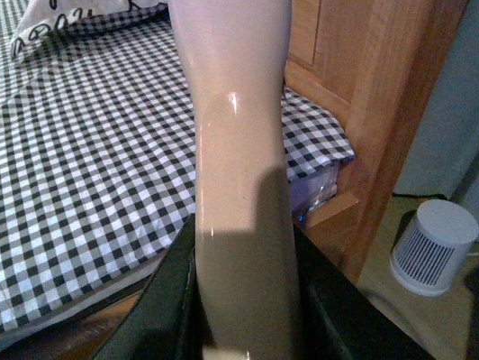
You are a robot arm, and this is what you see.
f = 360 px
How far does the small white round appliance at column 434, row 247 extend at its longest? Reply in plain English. Measured along its longest side, the small white round appliance at column 434, row 247 is about 9.0 inches.
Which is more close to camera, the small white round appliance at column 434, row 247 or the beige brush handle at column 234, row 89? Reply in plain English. Between the small white round appliance at column 434, row 247 and the beige brush handle at column 234, row 89, the lens is nearest to the beige brush handle.
